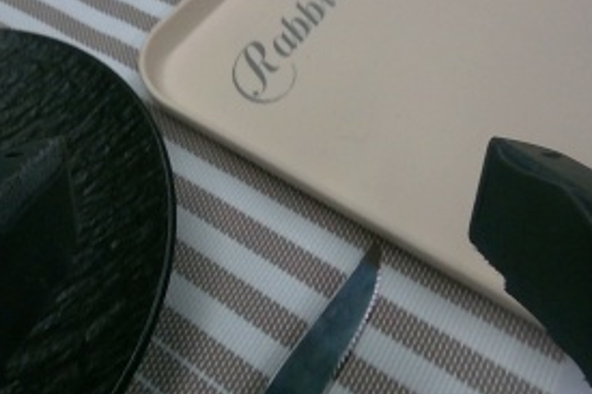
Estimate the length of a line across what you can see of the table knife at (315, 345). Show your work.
Real size ≈ 1.5 cm
Edges: (302, 336), (340, 364)
Apparent size = √((340 - 302)² + (364 - 336)²) = 47 px
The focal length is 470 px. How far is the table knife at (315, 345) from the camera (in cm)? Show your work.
Distance = focal length × real size / apparent size = 470 × 1.5 / 47 = 15.0 cm
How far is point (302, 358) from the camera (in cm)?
15.7
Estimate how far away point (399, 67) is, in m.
0.213
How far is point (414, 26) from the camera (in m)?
0.226
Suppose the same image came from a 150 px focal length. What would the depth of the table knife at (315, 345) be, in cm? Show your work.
Distance = focal length × real size / apparent size = 150 × 1.5 / 47 = 4.8 cm
